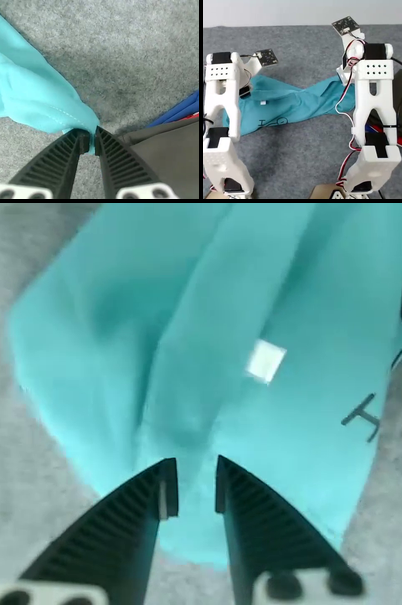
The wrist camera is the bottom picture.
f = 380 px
(1) Pixel (x=294, y=555) or pixel (x=362, y=509): which one is farther away from the camera?
Solution: Pixel (x=362, y=509) sits farther back.
(2) I'd like the distance from the camera to pixel (x=87, y=570).
Solution: Close to 3.3 in.
(3) what is distance between pixel (x=4, y=264) and pixel (x=82, y=493)
Solution: About 4.7 in.
